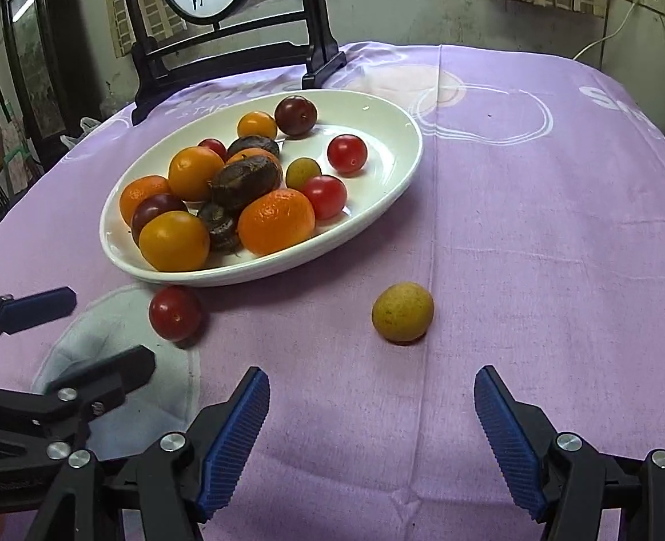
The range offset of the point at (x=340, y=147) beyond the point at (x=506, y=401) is 15.5 centimeters.
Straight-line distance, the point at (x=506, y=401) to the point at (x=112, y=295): 25.1 centimeters.
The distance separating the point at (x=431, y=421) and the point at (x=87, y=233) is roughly 34.1 centimeters.
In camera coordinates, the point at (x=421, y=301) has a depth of 15.2 centimeters.
